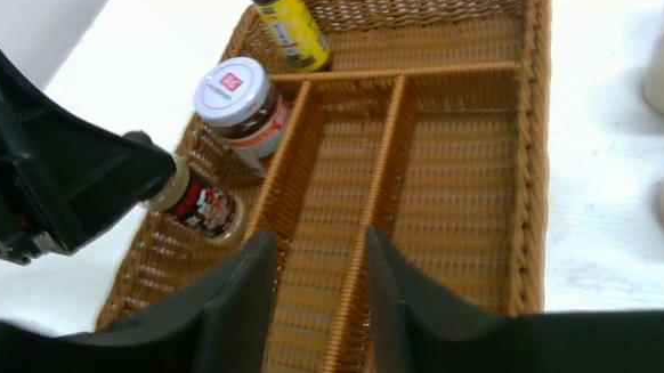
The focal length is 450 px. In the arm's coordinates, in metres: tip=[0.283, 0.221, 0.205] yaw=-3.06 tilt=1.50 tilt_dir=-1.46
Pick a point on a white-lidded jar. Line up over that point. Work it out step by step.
White-lidded jar: at (239, 102)
Spot straight below the gripper: (426, 363)
Gap right in the picture ≈ -0.097 m
Gap up in the picture ≈ 0.171 m
Picture right, in the arm's axes = (cos(yaw), sin(yaw)) = (cos(-3.06), sin(-3.06)) = (-0.997, -0.082)
Picture up, in the arm's axes = (-sin(yaw), cos(yaw)) = (0.082, -0.997)
Move = gap right * picture right + gap up * picture up = -0.097 * (-0.997, -0.082) + 0.171 * (0.082, -0.997) = (0.111, -0.163) m
New position = tip + move = (0.283, 0.221) + (0.111, -0.163) = (0.394, 0.058) m
Length of the move = sqrt(0.111^2 + (-0.163)^2) = 0.197 m
Lined up already (within 0.02 m)? 0.197 >= 0.02, so no
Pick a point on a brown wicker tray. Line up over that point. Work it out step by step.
Brown wicker tray: at (416, 139)
Spot straight below the gripper: (426, 363)
Gap right in the picture ≈ 0.016 m, ignoring height (the point only appears left of the landing spot because of the viewpoint)
Gap up in the picture ≈ 0.173 m
Picture right, in the arm's axes = (cos(yaw), sin(yaw)) = (cos(-3.06), sin(-3.06)) = (-0.997, -0.082)
Picture up, in the arm's axes = (-sin(yaw), cos(yaw)) = (0.082, -0.997)
Move = gap right * picture right + gap up * picture up = 0.016 * (-0.997, -0.082) + 0.173 * (0.082, -0.997) = (-0.002, -0.174) m
New position = tip + move = (0.283, 0.221) + (-0.002, -0.174) = (0.281, 0.047) m
Length of the move = sqrt((-0.002)^2 + (-0.174)^2) = 0.174 m
Lined up already (within 0.02 m)? 0.174 >= 0.02, so no
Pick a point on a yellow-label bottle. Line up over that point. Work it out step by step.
Yellow-label bottle: at (288, 17)
Spot straight below the gripper: (426, 363)
Gap right in the picture ≈ -0.067 m
Gap up in the picture ≈ 0.270 m
Picture right, in the arm's axes = (cos(yaw), sin(yaw)) = (cos(-3.06), sin(-3.06)) = (-0.997, -0.082)
Picture up, in the arm's axes = (-sin(yaw), cos(yaw)) = (0.082, -0.997)
Move = gap right * picture right + gap up * picture up = -0.067 * (-0.997, -0.082) + 0.270 * (0.082, -0.997) = (0.089, -0.264) m
New position = tip + move = (0.283, 0.221) + (0.089, -0.264) = (0.372, -0.043) m
Length of the move = sqrt(0.089^2 + (-0.264)^2) = 0.279 m
Lined up already (within 0.02 m)? 0.279 >= 0.02, so no
